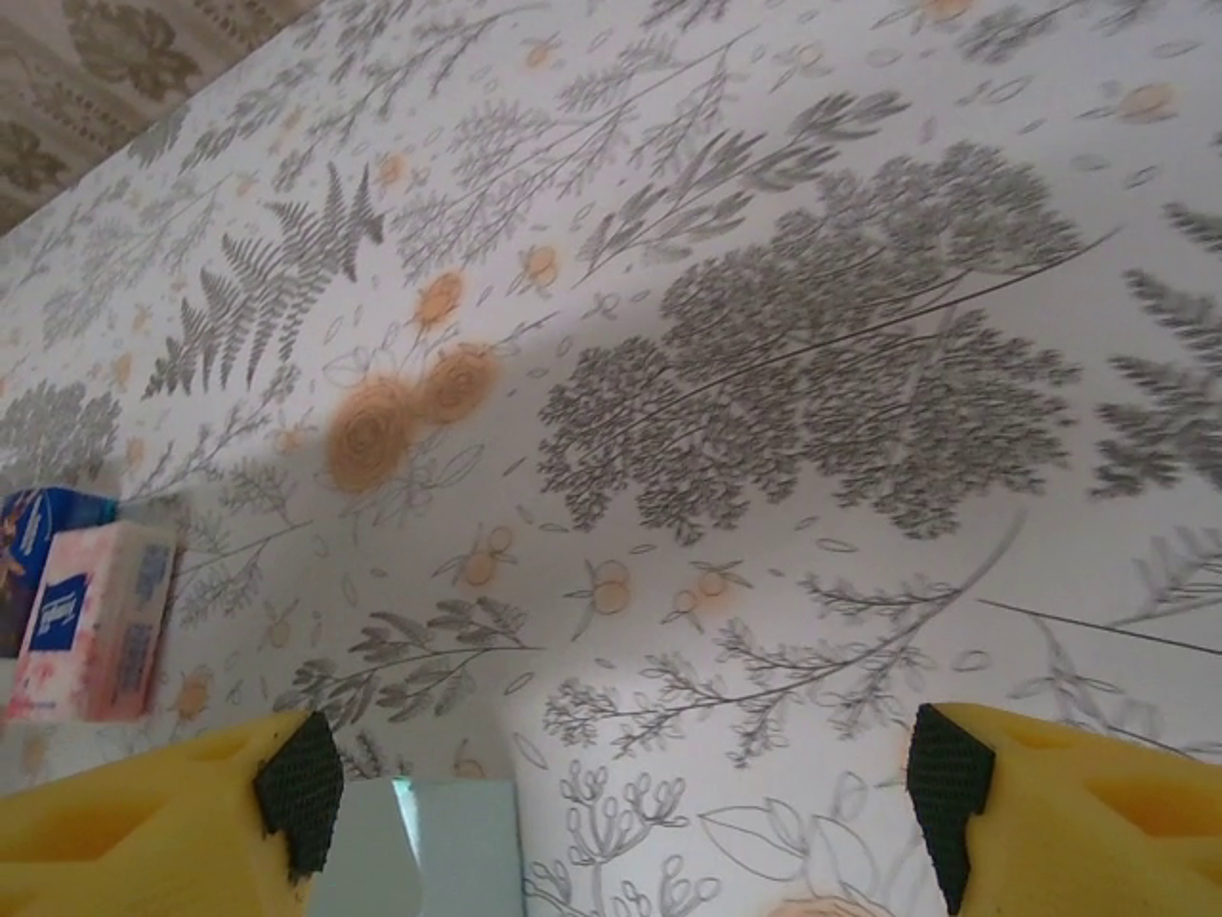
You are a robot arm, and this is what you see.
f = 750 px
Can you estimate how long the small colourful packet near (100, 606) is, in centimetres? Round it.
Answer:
7
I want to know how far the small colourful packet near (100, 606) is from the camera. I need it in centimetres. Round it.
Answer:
28
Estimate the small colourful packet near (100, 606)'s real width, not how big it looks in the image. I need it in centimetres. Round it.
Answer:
5
